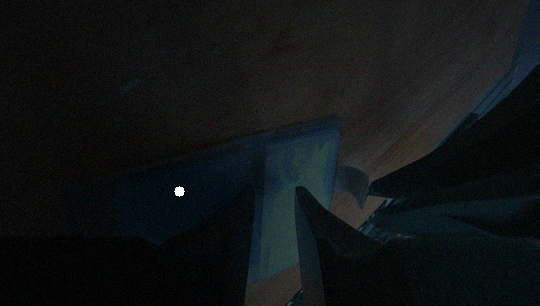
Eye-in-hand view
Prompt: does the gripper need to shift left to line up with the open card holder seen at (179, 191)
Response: yes

